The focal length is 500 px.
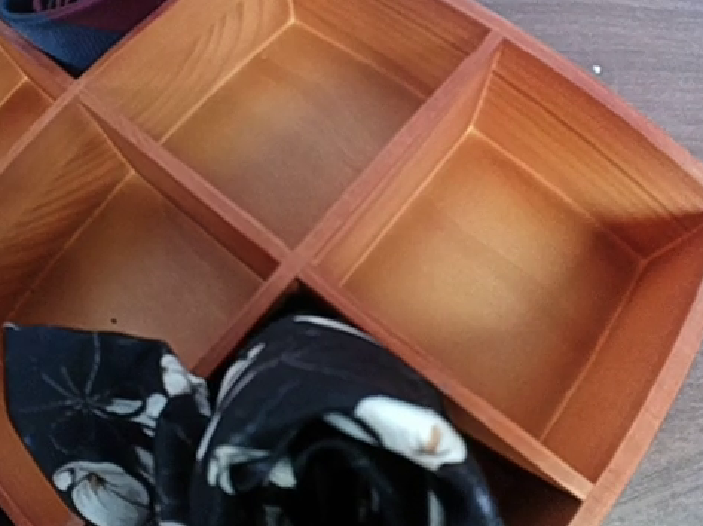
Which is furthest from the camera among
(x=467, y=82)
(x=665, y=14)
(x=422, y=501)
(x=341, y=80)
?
(x=665, y=14)

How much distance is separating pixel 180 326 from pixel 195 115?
0.248ft

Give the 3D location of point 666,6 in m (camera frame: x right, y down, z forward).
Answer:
(0.162, -0.130, 0.198)

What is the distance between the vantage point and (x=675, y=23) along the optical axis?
0.195 m

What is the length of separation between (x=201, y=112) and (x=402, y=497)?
0.476 ft

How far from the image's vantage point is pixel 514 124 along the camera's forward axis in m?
0.147

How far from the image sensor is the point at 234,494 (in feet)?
0.212

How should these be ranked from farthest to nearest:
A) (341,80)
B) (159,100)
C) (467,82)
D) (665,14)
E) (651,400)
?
(665,14)
(341,80)
(159,100)
(467,82)
(651,400)

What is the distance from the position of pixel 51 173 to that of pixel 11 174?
0.014 metres

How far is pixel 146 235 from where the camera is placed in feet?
0.503

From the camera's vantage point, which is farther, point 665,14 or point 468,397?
point 665,14

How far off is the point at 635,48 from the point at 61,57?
0.742ft

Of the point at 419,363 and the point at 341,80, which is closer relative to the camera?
the point at 419,363

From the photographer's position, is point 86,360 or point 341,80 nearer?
point 86,360

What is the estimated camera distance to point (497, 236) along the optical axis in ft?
0.505

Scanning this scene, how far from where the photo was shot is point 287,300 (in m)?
0.107

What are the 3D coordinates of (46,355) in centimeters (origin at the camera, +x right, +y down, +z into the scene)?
(-5.7, 1.7, 8.0)

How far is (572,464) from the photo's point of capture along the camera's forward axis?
0.351 ft

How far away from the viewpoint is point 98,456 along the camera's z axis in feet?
0.255

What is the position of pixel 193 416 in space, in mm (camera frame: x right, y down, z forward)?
(-25, 24, 74)

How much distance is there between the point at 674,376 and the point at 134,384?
0.115 m

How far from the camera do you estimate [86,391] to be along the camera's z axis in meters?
0.079

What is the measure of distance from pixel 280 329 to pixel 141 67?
95 millimetres
